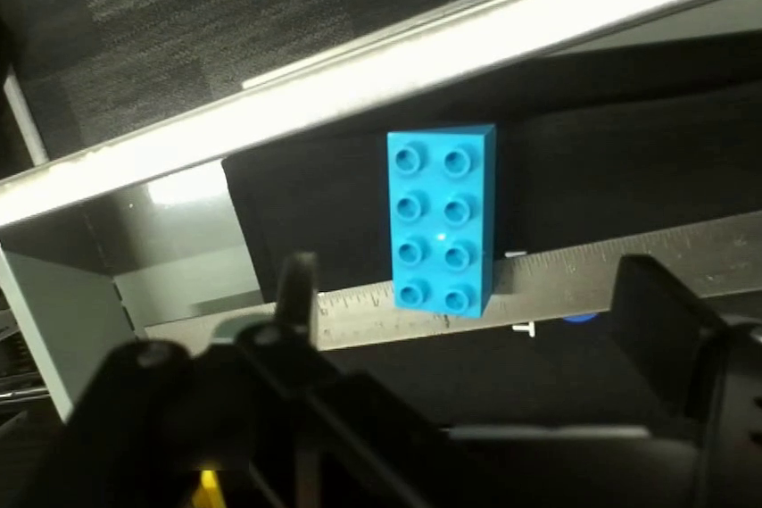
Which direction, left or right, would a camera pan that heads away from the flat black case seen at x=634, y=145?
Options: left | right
left
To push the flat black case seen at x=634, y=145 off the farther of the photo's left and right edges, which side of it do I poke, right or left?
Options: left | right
right
